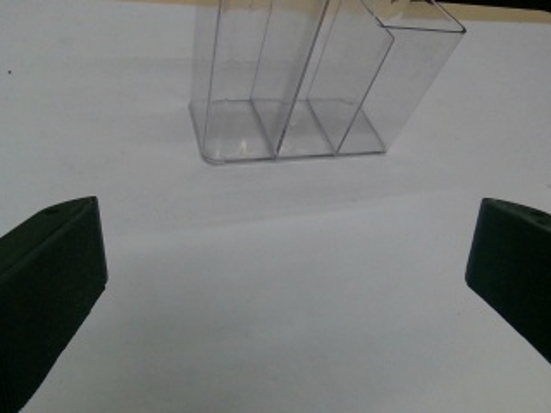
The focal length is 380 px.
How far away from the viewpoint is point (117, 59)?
0.259 metres

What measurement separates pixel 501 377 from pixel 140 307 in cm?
16.7

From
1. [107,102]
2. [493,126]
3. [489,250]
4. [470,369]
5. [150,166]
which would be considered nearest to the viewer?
[489,250]

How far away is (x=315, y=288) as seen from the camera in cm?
18.1

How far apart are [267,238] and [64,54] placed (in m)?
0.194

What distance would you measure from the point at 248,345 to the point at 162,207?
0.267 feet

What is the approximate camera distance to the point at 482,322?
0.627 ft

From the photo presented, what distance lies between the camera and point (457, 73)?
1.173 ft

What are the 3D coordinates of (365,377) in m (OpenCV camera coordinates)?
(0.038, 0.073, 0.159)

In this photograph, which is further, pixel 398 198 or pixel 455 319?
pixel 398 198

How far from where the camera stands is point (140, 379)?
0.139 metres

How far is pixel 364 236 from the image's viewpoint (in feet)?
0.685

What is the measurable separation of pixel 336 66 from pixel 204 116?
0.077m

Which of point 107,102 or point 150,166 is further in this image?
point 107,102

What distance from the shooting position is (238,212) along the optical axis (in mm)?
198

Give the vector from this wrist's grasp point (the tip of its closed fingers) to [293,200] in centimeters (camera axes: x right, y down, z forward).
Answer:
(0.4, -0.5, 10.1)

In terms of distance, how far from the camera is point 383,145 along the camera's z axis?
0.252 metres

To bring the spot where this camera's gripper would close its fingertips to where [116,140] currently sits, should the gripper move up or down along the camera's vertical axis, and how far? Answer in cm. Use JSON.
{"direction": "up", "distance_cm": 4.0}

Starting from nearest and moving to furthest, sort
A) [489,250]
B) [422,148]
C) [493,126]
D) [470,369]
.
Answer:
[489,250] < [470,369] < [422,148] < [493,126]

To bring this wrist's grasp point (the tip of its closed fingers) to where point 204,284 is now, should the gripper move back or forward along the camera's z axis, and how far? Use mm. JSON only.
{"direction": "forward", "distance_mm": 57}

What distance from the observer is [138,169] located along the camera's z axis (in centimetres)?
20.2

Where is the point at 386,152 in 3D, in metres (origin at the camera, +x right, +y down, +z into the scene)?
(0.076, -0.037, 0.260)

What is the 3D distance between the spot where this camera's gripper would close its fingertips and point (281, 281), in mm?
76

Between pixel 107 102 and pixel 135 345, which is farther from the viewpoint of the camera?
pixel 107 102

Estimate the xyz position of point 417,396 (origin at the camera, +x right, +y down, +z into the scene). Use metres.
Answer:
(0.060, 0.081, 0.160)

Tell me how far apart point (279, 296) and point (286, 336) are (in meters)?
0.019

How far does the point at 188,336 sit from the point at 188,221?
5.9 cm
